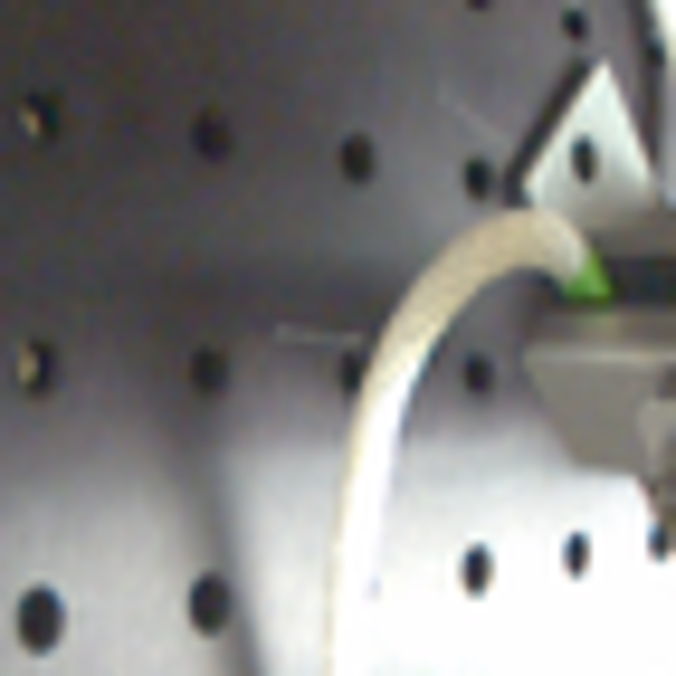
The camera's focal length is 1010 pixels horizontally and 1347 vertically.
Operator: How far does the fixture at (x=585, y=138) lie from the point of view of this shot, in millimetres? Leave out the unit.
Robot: 178
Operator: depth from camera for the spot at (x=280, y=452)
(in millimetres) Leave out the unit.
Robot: 145
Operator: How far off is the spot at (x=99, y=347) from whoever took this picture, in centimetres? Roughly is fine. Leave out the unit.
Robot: 13
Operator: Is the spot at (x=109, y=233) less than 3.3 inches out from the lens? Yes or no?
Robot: No
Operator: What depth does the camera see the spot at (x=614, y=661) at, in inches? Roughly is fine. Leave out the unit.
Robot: 7
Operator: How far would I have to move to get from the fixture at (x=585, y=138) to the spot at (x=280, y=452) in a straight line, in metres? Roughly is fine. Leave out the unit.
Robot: 0.07
